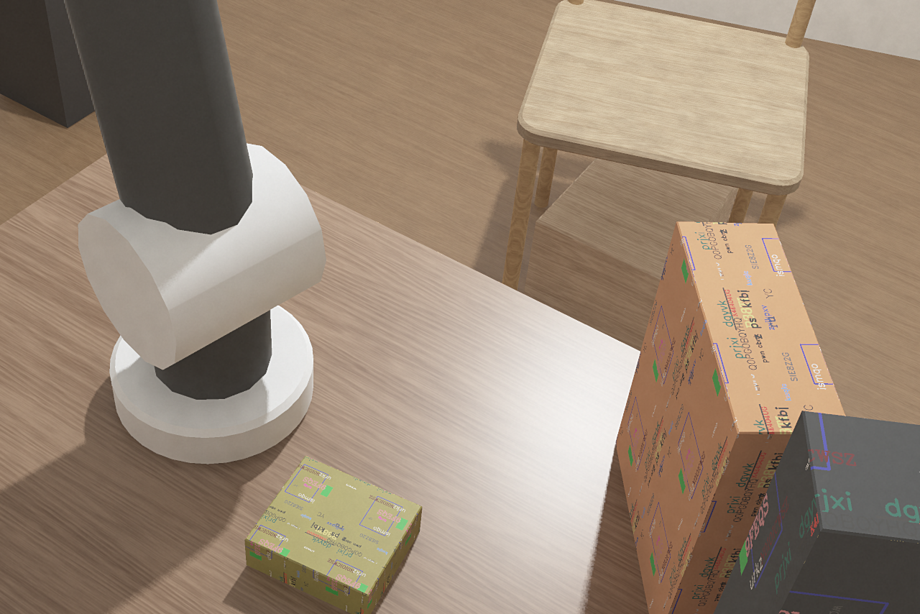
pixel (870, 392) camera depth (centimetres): 213.2
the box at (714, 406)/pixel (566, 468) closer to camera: box at (714, 406)
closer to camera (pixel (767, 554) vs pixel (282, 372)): pixel (767, 554)
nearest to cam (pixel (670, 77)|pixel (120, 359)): pixel (120, 359)
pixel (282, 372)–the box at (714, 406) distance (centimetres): 31.5
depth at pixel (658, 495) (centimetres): 72.6
